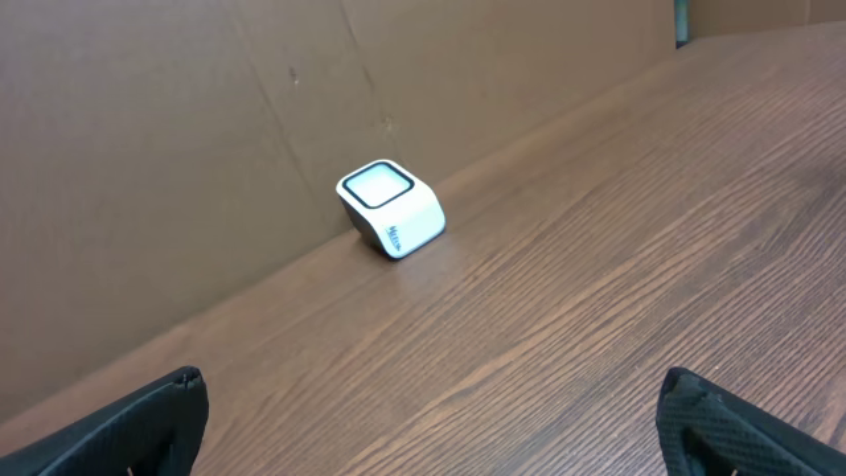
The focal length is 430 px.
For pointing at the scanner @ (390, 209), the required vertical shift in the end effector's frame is down.
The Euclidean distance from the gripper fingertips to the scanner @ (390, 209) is 42.3 centimeters.
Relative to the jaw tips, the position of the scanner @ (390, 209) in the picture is higher.
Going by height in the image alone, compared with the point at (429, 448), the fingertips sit higher.
